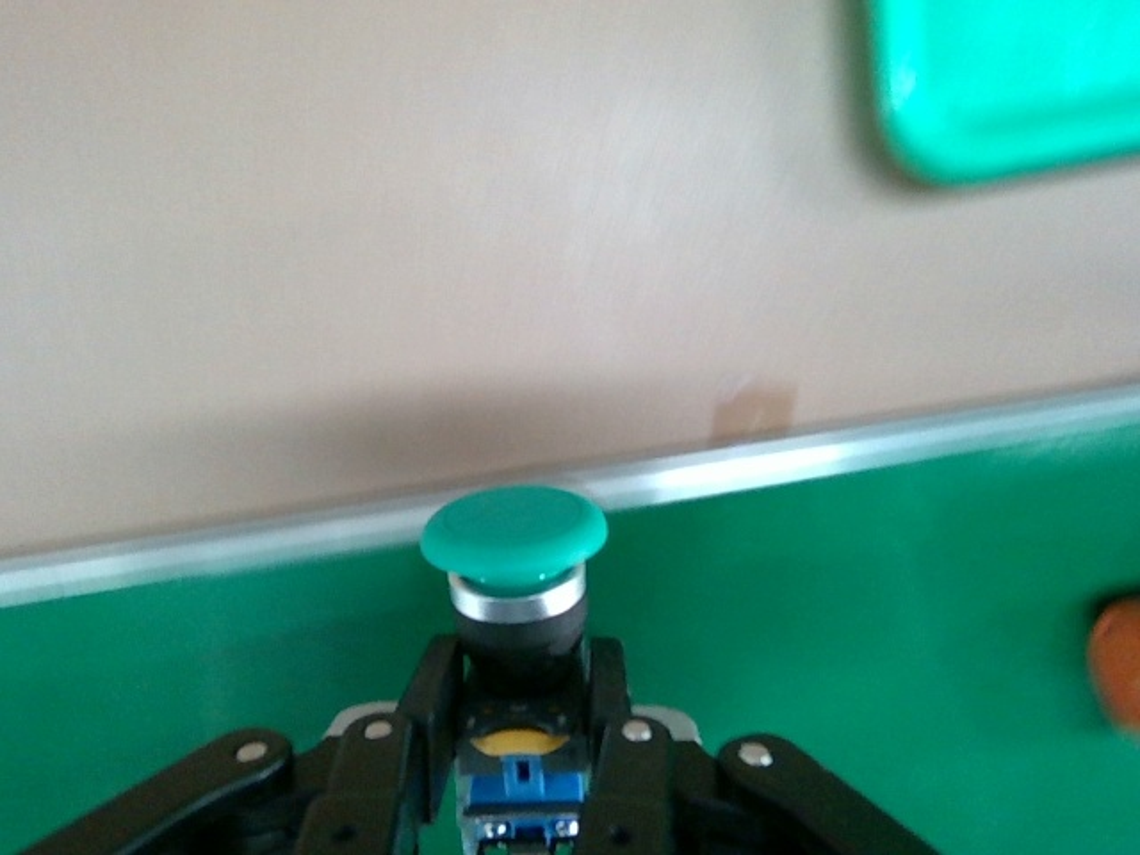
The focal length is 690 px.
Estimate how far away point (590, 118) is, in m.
0.23
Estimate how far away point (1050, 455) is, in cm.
23.3
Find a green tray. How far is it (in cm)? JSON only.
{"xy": [873, 595], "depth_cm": 23.9}
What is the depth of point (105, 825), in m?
0.09
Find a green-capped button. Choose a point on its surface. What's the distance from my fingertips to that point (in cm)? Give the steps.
Where the fingertips would meet: at (529, 681), depth ≈ 16.4 cm
Green-capped button: at (508, 538), depth ≈ 13.7 cm
Forward = object depth − fingertip depth = 13.7 − 16.4 = -2.7 cm
Right of the fingertips ≈ -0.2 cm
Down from the fingertips ≈ -3.8 cm
Distance = √(forward² + right² + down²) = √((-2.7)² + (-0.2)² + (-3.8)²) = 4.7 cm
